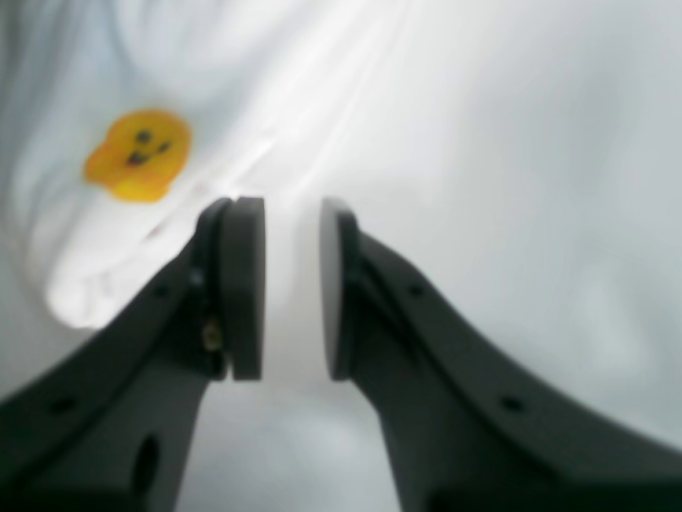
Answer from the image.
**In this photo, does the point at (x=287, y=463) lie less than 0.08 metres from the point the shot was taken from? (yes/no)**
no

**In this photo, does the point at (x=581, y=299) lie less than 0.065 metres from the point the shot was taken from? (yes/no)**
no

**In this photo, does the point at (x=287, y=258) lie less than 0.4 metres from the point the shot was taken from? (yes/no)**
yes

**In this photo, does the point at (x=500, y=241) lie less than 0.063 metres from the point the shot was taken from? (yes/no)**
no

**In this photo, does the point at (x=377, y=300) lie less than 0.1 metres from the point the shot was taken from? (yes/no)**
yes

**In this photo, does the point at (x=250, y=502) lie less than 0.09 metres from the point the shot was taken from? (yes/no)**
no

